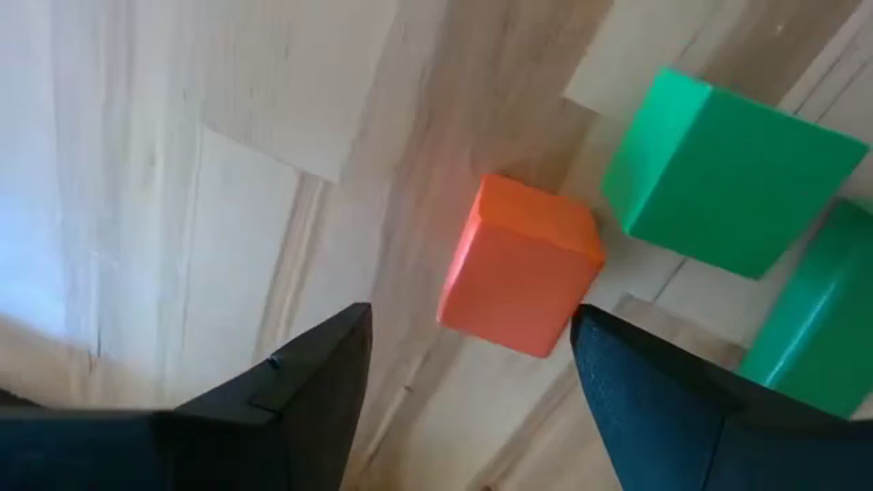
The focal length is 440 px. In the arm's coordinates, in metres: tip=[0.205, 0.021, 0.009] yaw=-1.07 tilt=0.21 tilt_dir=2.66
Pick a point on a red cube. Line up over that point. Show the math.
Red cube: at (521, 265)
Where the gripper would land: (480, 326)
Offset right in the picture ≈ 0.008 m
Offset up in the picture ≈ 0.019 m
Picture right, in the arm's axes = (cos(yaw), sin(yaw)) = (cos(-1.07), sin(-1.07)) = (0.480, -0.877)
Picture up, in the arm's axes = (-sin(yaw), cos(yaw)) = (0.877, 0.480)
Move = offset right * picture right + offset up * picture up = 0.008 * (0.480, -0.877) + 0.019 * (0.877, 0.480) = (0.021, 0.002) m
Goal = tip + move = (0.205, 0.021) + (0.021, 0.002) = (0.226, 0.023) m
Distance to move = sqrt(0.021^2 + 0.002^2) = 0.021 m
Lined up to begin with (within 0.02 m)? 0.021 >= 0.02, so no
